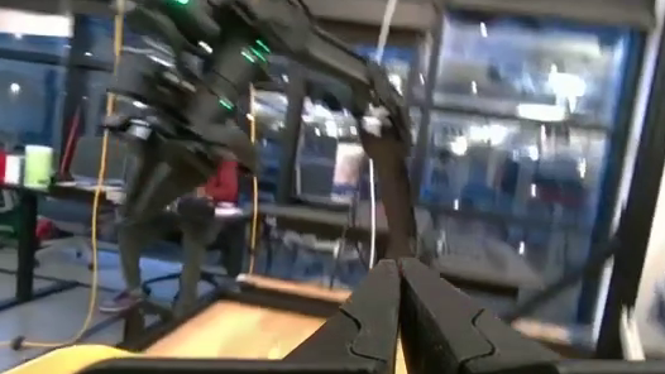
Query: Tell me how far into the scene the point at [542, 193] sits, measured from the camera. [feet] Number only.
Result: 10.2
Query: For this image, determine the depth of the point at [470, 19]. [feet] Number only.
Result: 10.2
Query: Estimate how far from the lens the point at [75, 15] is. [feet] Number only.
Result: 12.8
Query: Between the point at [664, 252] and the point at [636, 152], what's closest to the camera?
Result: point at [636, 152]
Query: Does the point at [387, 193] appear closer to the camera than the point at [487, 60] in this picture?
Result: Yep.
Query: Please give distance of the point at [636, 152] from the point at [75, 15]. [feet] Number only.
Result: 15.0
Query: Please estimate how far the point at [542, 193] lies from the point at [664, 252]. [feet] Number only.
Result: 3.0
